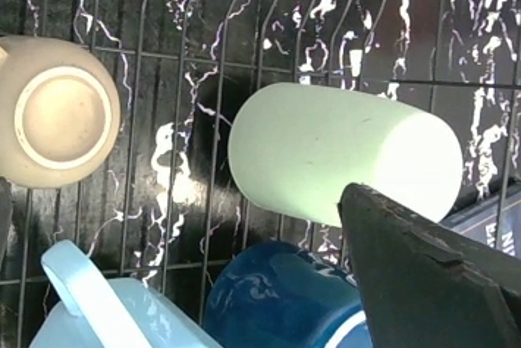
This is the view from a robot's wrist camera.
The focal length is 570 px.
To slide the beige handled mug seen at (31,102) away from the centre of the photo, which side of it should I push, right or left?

right

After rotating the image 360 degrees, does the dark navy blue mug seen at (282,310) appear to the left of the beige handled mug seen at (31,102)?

no

